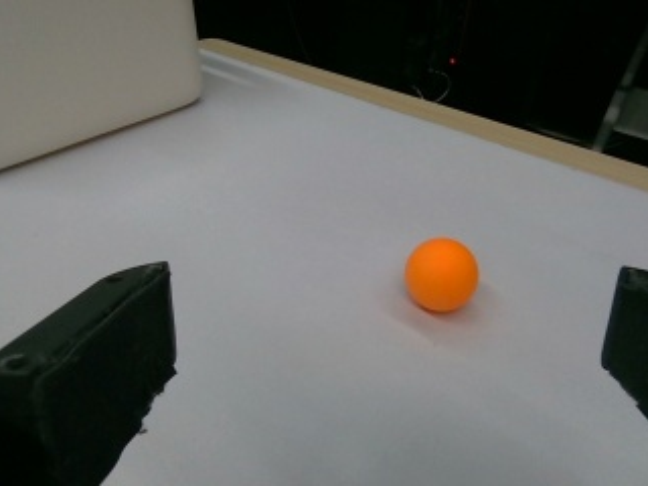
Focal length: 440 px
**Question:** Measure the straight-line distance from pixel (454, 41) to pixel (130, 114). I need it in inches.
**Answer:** 58.8 in

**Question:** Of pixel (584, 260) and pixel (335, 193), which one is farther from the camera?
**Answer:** pixel (335, 193)

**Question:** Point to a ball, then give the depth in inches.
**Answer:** (442, 274), 8.6 in

